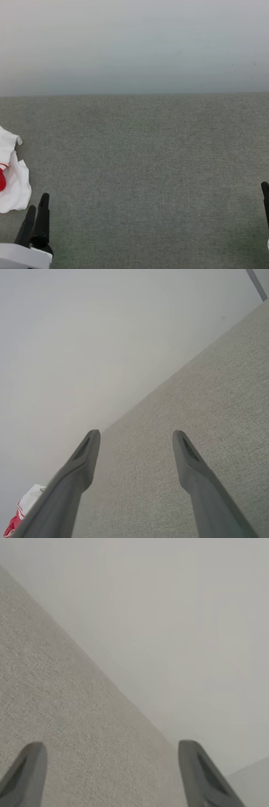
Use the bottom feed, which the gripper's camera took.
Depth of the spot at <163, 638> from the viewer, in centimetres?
63.1 centimetres.
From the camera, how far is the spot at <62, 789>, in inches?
9.2 inches.
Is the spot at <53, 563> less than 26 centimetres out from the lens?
No.
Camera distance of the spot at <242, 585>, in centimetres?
57.5 centimetres.
